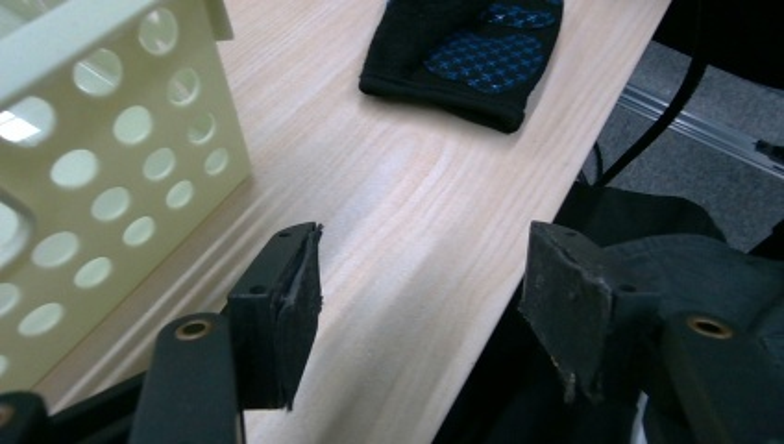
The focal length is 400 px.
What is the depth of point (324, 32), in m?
0.19
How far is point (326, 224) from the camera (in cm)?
14.3
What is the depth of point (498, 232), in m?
0.15
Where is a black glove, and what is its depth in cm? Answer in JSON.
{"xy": [459, 54], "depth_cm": 17.7}
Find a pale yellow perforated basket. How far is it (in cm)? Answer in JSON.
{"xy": [122, 154], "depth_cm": 9.2}
